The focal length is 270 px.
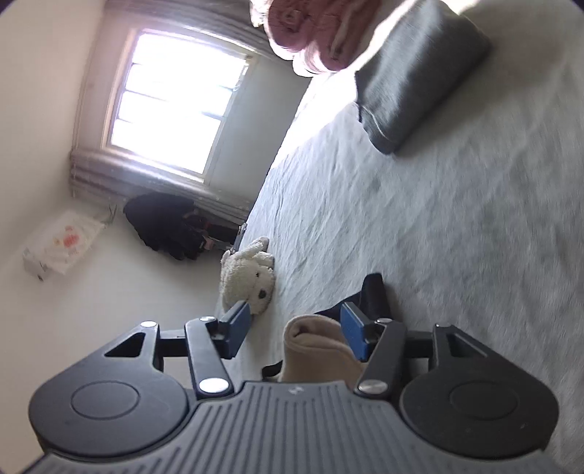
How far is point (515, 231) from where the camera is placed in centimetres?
12.6

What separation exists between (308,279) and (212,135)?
2.530 metres

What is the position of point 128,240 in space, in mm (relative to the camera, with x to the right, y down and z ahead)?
(-1709, -19, 2433)

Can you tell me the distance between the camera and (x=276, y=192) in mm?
1031

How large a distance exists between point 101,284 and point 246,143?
187.3 cm

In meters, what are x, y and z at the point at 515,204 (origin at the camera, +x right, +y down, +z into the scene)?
(0.141, -0.024, 0.130)

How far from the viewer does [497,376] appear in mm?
49

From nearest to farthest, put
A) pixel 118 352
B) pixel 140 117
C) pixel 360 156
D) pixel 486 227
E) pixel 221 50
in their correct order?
pixel 118 352
pixel 486 227
pixel 360 156
pixel 221 50
pixel 140 117

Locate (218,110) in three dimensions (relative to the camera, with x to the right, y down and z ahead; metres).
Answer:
(-0.749, -1.300, 2.385)

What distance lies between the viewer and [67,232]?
6.263 feet

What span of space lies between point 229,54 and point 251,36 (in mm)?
407

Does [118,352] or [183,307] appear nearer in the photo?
[118,352]

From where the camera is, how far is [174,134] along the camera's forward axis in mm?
2471

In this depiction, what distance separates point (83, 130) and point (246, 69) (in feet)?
6.423

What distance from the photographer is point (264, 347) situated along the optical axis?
523 mm

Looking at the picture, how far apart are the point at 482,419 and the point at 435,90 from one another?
27.8cm

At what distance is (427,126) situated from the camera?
24.6 cm

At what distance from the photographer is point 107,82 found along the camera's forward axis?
193.2 cm

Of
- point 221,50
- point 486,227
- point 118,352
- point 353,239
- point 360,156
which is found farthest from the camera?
point 221,50

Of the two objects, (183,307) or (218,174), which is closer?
(183,307)

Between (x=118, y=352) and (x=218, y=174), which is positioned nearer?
(x=118, y=352)

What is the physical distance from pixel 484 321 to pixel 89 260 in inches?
107.13

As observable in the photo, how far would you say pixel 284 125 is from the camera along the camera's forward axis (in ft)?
7.712
